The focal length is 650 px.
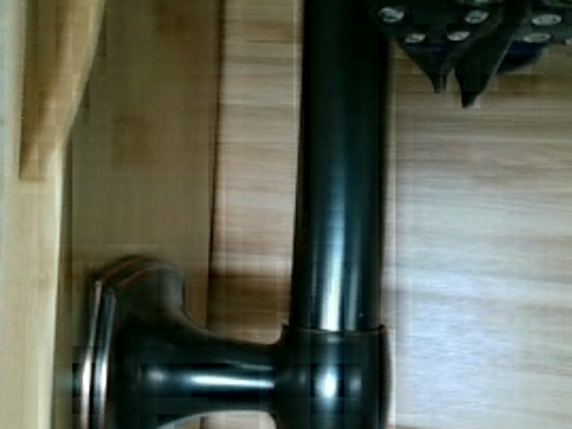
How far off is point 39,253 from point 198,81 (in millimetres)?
92

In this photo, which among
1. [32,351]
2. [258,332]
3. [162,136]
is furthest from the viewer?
[258,332]

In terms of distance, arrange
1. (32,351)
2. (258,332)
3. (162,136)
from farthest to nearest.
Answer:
(258,332)
(162,136)
(32,351)

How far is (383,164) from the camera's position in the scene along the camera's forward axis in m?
0.152

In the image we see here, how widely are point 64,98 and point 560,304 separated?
159mm

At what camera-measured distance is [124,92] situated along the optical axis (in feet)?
0.513

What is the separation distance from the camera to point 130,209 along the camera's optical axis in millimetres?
162

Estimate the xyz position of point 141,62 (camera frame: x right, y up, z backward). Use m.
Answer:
(-0.036, 0.038, -0.165)

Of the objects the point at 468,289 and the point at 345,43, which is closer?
the point at 345,43

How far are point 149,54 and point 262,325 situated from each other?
9.9cm

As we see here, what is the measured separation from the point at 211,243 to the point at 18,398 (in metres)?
0.103

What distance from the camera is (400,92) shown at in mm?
215

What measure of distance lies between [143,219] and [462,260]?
10.4 centimetres

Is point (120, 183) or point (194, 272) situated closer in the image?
point (120, 183)

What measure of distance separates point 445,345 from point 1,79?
175mm

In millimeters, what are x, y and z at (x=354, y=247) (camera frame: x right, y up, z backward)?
(15, -7, -147)

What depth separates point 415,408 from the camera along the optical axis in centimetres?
21.6

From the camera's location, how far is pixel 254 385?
0.147 meters

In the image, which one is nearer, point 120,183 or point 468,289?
point 120,183

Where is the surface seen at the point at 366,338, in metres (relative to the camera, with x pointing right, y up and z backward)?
(0.018, -0.028, -0.148)

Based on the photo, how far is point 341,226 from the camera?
147mm

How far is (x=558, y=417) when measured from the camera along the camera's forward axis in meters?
0.207

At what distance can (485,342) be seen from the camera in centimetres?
21.1
